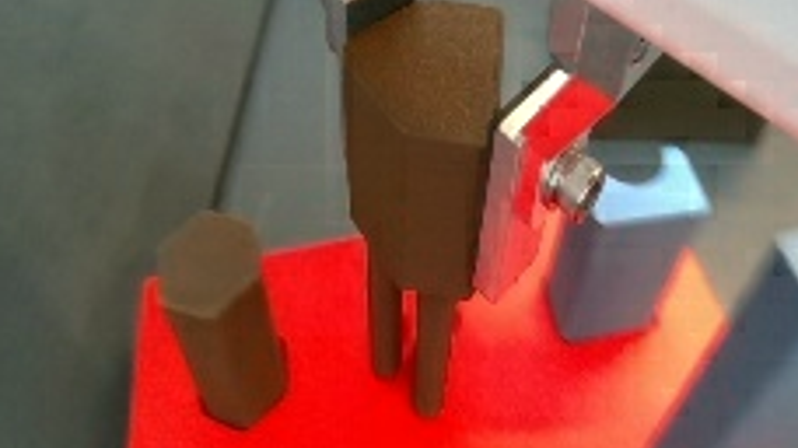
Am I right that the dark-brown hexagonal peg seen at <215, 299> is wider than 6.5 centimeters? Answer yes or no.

no

